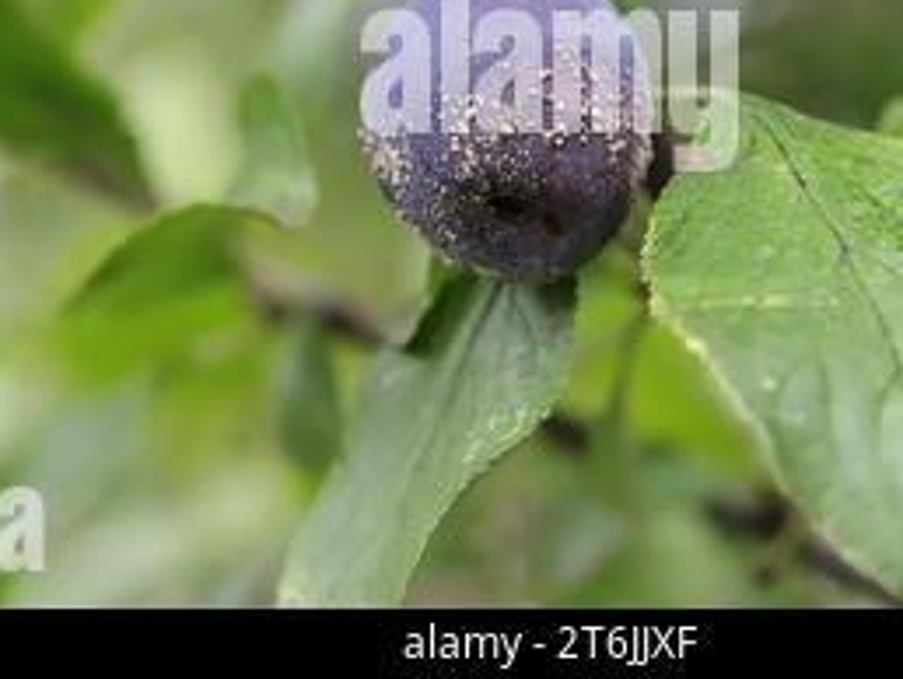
* **the plum depth value (inches):** 16.2
* **the green leaf at (883,348) depth (inches):** 15.1
* **distance from camera to the sunlit leaf at (428,435) (inches):** 17.1
